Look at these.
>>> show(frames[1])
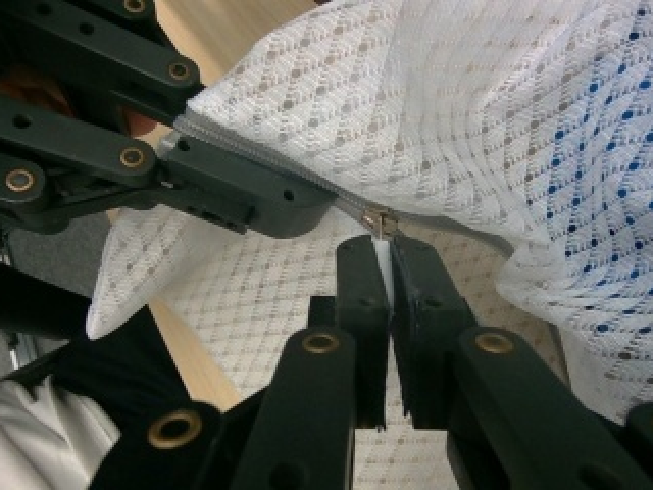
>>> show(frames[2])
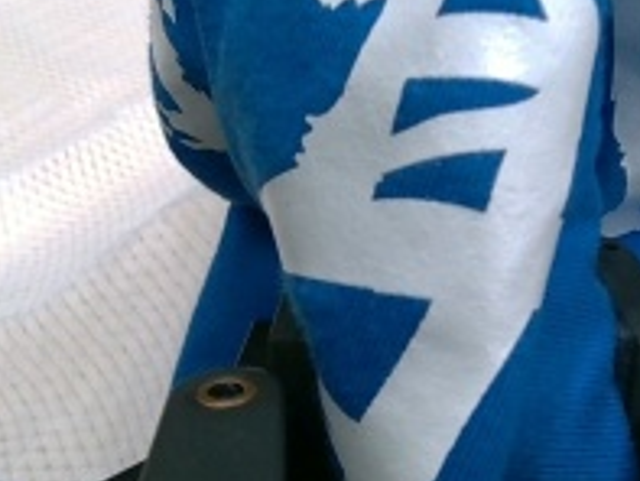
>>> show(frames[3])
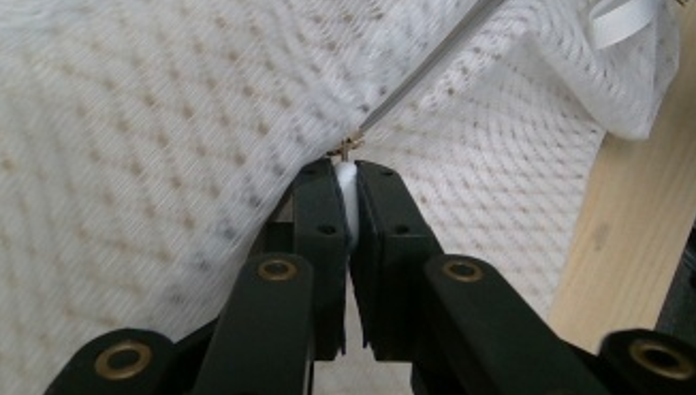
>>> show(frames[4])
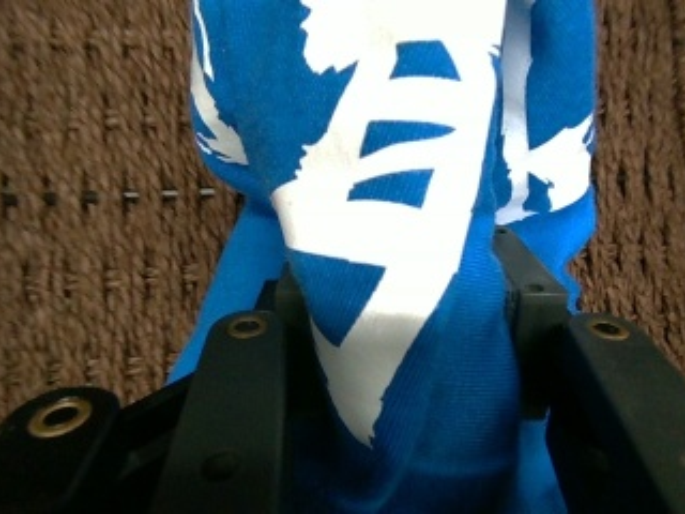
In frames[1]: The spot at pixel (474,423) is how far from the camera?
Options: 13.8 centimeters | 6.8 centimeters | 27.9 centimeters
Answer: 6.8 centimeters
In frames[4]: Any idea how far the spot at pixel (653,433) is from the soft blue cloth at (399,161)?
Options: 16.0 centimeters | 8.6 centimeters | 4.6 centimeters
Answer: 4.6 centimeters
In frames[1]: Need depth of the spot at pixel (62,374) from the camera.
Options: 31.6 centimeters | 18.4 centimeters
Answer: 31.6 centimeters
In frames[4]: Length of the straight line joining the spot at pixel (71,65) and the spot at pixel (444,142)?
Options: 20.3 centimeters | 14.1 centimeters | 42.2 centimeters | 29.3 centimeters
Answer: 14.1 centimeters
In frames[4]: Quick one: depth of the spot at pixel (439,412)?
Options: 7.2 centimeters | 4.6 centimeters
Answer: 7.2 centimeters
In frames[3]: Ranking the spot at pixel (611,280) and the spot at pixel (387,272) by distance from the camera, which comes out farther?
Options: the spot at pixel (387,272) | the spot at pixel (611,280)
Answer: the spot at pixel (611,280)
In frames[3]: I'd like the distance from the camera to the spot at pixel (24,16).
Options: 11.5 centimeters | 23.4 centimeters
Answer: 11.5 centimeters
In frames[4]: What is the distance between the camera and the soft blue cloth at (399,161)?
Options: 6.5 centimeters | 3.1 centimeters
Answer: 6.5 centimeters
